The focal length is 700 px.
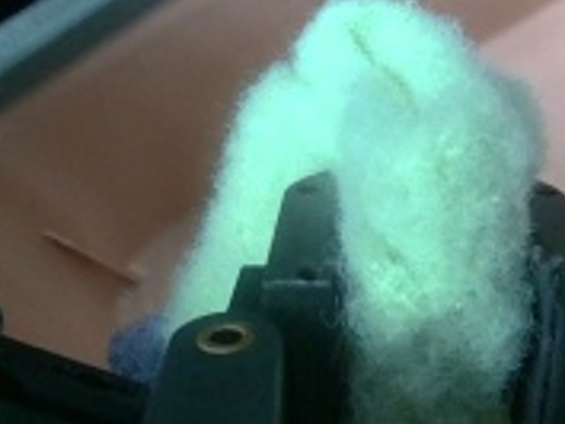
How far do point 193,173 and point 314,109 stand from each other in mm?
140

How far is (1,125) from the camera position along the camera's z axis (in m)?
0.19

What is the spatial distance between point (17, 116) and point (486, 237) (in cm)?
15.2

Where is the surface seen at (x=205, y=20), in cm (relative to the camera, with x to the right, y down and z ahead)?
(-2.0, -5.1, 18.6)

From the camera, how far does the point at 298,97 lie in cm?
9.3

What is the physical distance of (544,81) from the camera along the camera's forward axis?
203 mm

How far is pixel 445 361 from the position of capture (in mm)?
78

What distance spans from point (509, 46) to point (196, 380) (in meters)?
0.18

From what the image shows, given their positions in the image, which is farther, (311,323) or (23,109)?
(23,109)

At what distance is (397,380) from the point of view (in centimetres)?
7.8

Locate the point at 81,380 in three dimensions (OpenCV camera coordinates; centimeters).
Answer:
(-3.0, 2.5, 10.7)

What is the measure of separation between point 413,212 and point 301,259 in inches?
0.53

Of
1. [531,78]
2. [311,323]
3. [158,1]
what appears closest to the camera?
[311,323]

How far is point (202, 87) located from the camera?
20.2 centimetres

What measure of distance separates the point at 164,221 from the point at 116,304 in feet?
0.10

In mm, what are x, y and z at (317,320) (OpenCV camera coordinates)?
(4, 11, 74)

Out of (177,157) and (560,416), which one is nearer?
(560,416)

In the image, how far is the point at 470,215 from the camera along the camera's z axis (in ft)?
0.25

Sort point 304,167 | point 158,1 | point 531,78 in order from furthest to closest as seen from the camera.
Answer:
1. point 531,78
2. point 158,1
3. point 304,167

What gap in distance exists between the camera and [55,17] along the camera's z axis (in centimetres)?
18.4

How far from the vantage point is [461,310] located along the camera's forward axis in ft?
0.25
